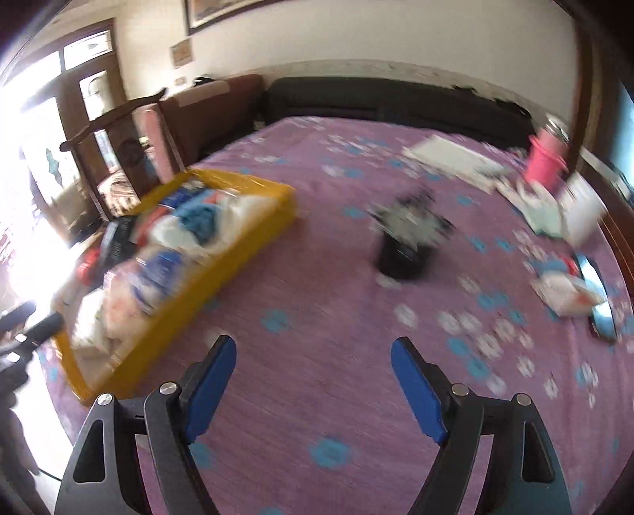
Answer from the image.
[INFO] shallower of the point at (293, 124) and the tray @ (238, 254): The tray @ (238, 254).
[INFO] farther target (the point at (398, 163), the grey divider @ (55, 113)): Grey divider not visible.
